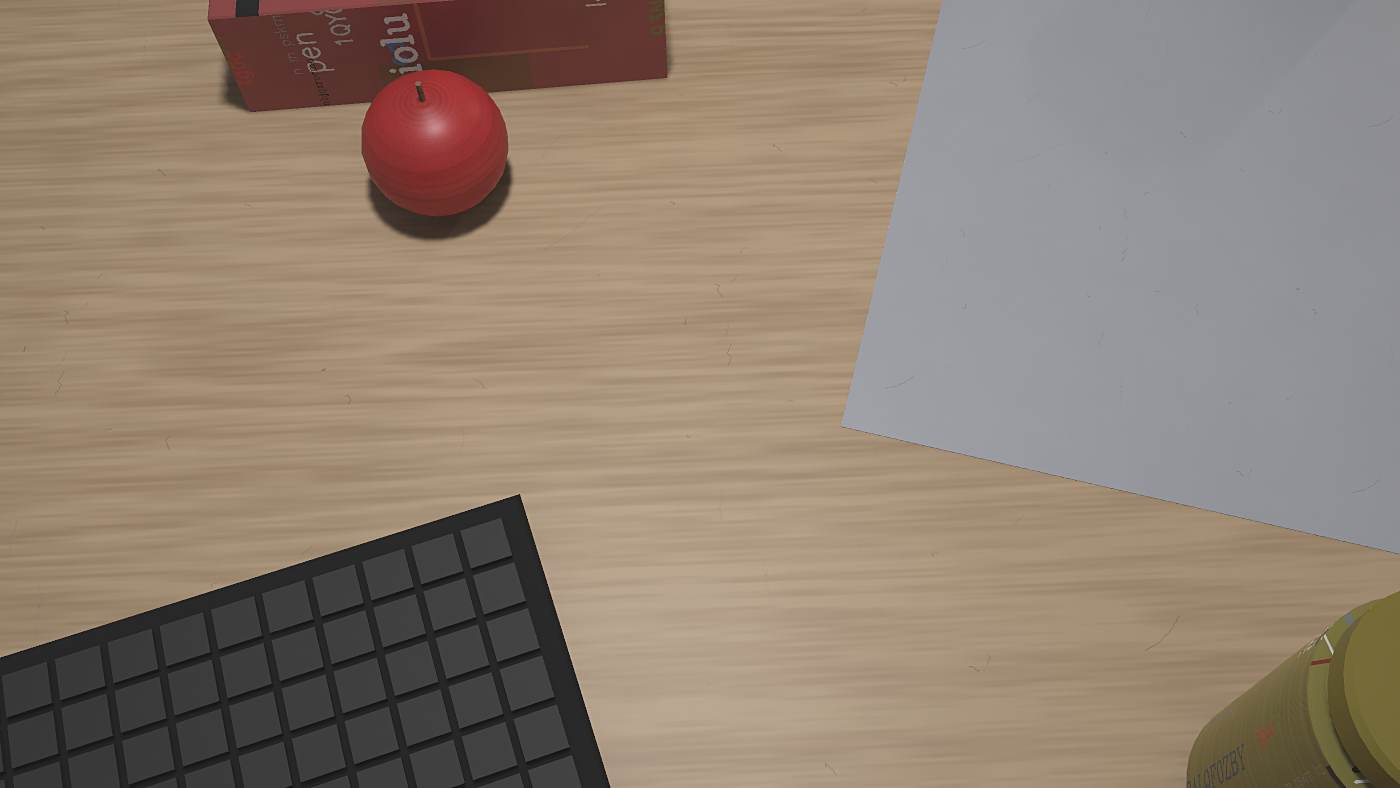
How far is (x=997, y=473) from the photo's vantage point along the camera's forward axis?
0.548 metres

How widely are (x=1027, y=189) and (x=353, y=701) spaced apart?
358 mm

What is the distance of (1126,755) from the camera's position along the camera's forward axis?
49.6cm

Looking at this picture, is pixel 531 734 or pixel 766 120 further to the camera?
pixel 766 120

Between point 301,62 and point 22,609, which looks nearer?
point 22,609

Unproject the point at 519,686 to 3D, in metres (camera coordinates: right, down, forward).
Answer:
(-0.065, 0.105, 0.492)

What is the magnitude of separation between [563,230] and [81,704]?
0.883 feet

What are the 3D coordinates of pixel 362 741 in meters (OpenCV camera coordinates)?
(-0.119, 0.123, 0.483)

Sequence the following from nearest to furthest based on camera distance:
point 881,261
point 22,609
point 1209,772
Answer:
point 1209,772 < point 22,609 < point 881,261

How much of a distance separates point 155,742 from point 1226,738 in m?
0.367

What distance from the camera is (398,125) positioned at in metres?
0.562

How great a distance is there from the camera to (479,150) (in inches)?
22.44

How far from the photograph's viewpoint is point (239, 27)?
0.586 metres

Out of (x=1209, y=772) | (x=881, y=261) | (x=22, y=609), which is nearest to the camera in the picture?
(x=1209, y=772)

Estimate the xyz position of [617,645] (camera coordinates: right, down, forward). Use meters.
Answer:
(-0.031, 0.095, 0.516)

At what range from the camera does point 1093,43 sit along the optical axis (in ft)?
2.133

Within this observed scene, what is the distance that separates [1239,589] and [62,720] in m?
0.439

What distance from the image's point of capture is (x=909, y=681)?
20.04 inches

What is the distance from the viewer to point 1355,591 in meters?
0.524

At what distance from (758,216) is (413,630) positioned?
235 mm

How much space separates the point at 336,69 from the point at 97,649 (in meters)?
0.271

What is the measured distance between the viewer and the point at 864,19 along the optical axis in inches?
25.93
